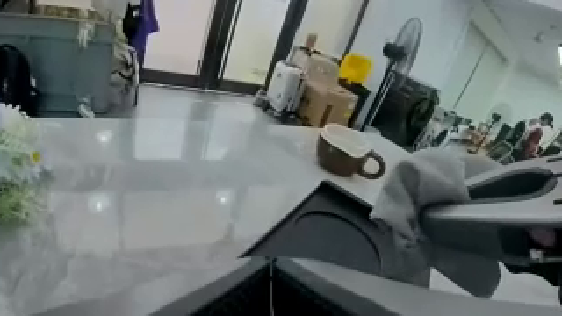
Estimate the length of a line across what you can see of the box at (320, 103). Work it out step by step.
Real span ~ 56.3 cm
Endpoints: (300, 98), (351, 113)
Apparent span = sqrt((351 - 300)**2 + (113 - 98)**2) = 53 px
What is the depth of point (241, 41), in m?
2.73
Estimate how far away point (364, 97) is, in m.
3.06
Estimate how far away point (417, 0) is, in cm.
304.0
